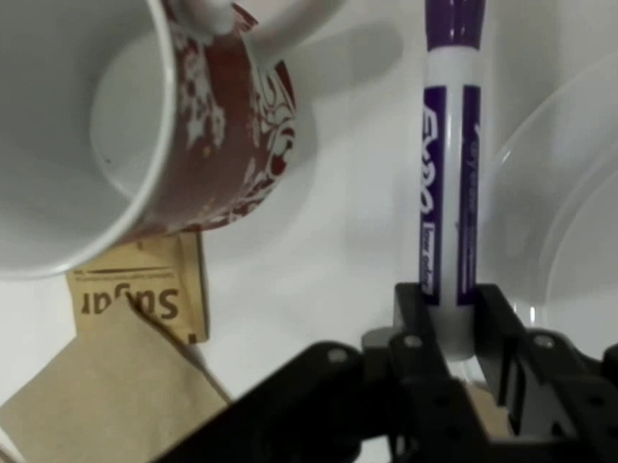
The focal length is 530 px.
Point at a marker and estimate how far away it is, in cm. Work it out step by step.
Pixel: (452, 180)
Endpoints: (421, 178), (479, 180)
Apparent size = √((479 - 421)² + (180 - 178)²) = 58 px
Real size ≈ 1.7 cm
Depth = focal length × real size / apparent size = 530 × 1.7 / 58 = 15.5 cm
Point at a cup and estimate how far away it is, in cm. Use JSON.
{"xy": [219, 136], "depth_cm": 13.2}
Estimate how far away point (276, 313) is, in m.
0.219
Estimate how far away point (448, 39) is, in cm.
15.0
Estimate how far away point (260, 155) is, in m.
0.168
